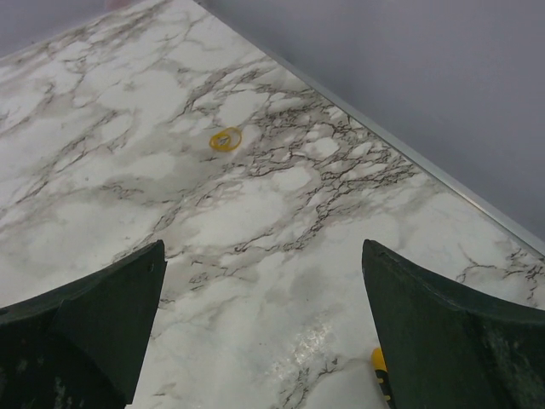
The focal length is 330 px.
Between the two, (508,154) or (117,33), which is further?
(117,33)

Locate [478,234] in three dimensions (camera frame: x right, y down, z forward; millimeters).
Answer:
(149, 20, 243)

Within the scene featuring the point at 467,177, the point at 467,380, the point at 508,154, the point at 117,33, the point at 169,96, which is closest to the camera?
the point at 467,380

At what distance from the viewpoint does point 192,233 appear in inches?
10.30

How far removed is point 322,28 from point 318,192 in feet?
0.607

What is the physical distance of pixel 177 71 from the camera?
372mm

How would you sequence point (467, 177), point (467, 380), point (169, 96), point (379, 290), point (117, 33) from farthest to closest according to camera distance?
1. point (117, 33)
2. point (169, 96)
3. point (467, 177)
4. point (379, 290)
5. point (467, 380)

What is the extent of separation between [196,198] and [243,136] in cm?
7.6

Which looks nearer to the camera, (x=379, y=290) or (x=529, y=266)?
(x=379, y=290)

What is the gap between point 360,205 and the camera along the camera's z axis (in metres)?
0.263

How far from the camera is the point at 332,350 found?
8.26 inches

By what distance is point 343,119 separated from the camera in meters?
0.313

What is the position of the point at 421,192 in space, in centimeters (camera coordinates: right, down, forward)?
(11.6, -1.1, 26.5)

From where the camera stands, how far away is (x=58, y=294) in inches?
3.59

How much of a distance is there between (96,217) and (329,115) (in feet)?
0.742

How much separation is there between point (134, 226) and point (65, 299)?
19.4 centimetres

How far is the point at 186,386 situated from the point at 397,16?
1.023ft

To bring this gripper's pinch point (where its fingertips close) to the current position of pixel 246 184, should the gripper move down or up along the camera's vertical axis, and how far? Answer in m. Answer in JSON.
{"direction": "up", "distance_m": 0.038}

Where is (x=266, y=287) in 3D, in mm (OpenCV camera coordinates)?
(-6, 57, 235)

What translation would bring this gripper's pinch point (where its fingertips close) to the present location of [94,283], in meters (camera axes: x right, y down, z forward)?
(-0.047, 0.003, -0.051)

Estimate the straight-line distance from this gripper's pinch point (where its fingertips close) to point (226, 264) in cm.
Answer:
10.4

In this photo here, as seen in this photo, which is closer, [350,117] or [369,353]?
[369,353]

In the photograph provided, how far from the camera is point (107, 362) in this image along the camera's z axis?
99 millimetres

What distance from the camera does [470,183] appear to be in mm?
295

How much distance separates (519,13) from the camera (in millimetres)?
201

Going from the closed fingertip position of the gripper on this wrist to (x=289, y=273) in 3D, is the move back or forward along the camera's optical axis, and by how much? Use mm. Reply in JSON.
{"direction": "forward", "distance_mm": 90}
